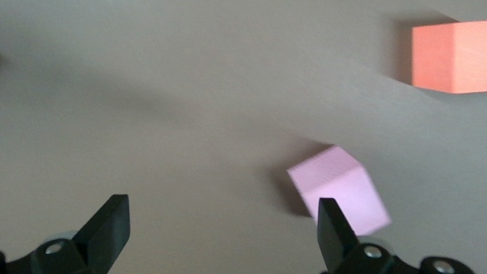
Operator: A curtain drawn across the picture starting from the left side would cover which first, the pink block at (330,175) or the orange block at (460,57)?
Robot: The pink block
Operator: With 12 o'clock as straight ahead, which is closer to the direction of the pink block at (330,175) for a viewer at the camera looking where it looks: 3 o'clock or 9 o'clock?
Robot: 3 o'clock
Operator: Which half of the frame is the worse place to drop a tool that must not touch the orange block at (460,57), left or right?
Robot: Right
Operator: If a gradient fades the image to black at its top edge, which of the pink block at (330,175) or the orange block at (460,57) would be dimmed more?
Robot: The orange block
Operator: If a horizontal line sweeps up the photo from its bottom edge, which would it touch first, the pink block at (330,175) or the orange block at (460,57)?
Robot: The pink block
